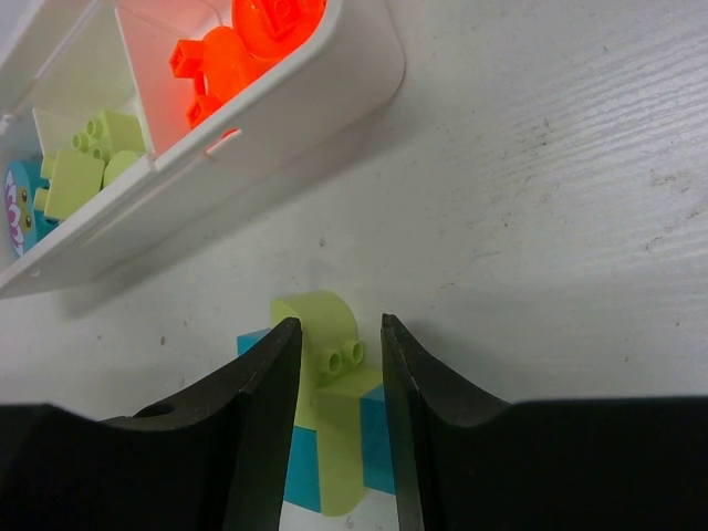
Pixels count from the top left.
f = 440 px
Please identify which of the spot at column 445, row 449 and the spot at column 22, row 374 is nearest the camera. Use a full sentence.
From the camera's viewpoint, the closer of the spot at column 445, row 449 and the spot at column 22, row 374 is the spot at column 445, row 449.
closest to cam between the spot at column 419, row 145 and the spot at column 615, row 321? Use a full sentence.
Of the spot at column 419, row 145 and the spot at column 615, row 321, the lower depth value goes to the spot at column 615, row 321.
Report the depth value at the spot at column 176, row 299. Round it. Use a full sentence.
The spot at column 176, row 299 appears at a camera distance of 24 centimetres.
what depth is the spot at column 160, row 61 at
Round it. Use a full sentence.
From the lens, the spot at column 160, row 61 is about 19 centimetres away.
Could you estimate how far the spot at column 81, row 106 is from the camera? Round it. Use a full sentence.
Looking through the camera, the spot at column 81, row 106 is about 24 centimetres away.
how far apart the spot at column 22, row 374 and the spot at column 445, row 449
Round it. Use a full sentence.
Taking depth into account, the spot at column 22, row 374 and the spot at column 445, row 449 are 43 centimetres apart.
